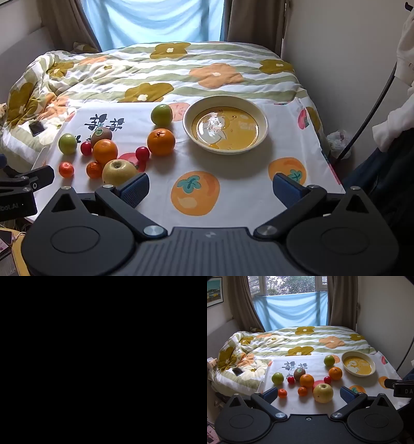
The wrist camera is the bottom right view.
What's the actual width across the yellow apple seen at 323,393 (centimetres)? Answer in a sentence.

To fit around the yellow apple seen at 323,393, the fingers should spread 7.3 centimetres.

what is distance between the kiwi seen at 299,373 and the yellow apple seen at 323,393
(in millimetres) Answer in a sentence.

The vector from the kiwi seen at 299,373 to the yellow apple seen at 323,393 has a length of 146 millimetres.

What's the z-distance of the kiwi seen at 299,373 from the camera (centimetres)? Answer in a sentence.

From the viewpoint of this photo, the kiwi seen at 299,373 is 40.8 centimetres away.

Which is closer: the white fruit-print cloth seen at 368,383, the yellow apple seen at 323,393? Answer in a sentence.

The nearer to the camera, of the white fruit-print cloth seen at 368,383 and the yellow apple seen at 323,393, is the yellow apple.

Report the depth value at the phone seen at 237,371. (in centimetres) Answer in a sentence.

The depth of the phone seen at 237,371 is 74.4 centimetres.

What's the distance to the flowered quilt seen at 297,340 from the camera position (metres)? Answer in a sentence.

Looking through the camera, the flowered quilt seen at 297,340 is about 1.116 metres away.

